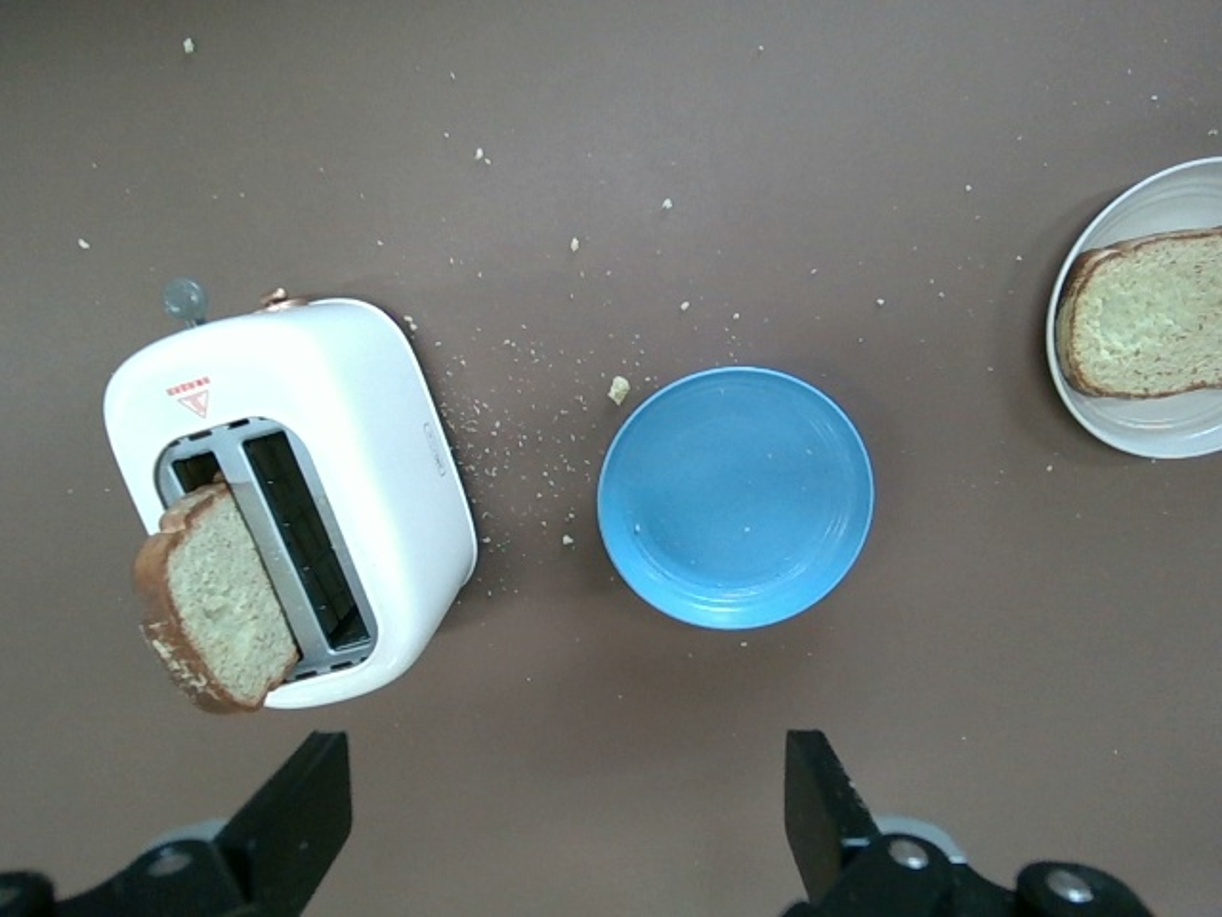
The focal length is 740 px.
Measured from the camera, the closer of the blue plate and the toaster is the toaster.
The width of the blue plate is 19.7 cm.
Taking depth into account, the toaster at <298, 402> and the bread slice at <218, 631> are 11.9 cm apart.
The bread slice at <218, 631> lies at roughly 35.9 cm from the camera.
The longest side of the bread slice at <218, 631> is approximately 10.6 cm.
